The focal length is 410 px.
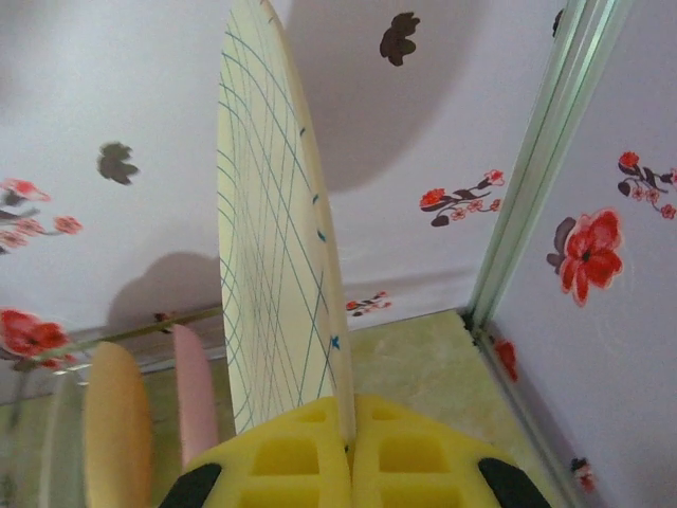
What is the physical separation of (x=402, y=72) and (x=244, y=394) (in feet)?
0.973

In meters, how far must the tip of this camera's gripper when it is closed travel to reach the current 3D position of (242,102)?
0.125

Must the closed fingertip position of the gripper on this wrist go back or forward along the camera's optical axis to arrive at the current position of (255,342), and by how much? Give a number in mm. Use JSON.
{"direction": "forward", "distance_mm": 106}

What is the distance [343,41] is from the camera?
0.337 m

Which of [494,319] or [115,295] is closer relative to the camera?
[115,295]

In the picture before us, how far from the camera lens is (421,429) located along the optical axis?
0.073 meters

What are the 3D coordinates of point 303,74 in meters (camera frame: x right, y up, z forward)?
(-0.033, 0.153, 0.348)

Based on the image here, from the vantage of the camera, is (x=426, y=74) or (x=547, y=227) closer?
(x=426, y=74)

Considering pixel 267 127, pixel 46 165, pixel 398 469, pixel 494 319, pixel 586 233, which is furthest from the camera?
pixel 494 319

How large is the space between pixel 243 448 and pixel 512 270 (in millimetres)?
551

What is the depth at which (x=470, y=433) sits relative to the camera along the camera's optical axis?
1.686 feet

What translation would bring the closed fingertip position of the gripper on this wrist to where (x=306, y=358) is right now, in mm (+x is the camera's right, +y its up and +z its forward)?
(-12, 6, 27)

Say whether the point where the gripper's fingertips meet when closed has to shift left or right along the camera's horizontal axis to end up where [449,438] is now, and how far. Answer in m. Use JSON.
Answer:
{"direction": "right", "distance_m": 0.017}

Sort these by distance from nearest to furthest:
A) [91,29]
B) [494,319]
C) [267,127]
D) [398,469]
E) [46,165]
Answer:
[398,469], [267,127], [91,29], [46,165], [494,319]

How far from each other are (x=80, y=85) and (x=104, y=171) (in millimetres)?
78

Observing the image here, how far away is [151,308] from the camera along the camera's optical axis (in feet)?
1.628

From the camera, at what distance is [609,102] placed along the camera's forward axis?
365 mm

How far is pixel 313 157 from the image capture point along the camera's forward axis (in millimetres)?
75

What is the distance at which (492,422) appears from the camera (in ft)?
1.714

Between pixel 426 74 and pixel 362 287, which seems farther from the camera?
pixel 362 287

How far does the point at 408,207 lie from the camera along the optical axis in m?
0.482

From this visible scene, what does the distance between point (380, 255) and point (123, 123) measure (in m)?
0.316

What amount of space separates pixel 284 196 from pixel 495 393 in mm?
523

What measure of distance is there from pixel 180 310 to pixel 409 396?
317 millimetres

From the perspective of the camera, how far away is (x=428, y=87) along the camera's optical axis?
0.382 metres

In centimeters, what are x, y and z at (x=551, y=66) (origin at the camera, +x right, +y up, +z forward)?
(20.1, 18.0, 39.0)

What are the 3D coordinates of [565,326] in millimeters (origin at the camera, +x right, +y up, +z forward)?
(263, -84, 481)
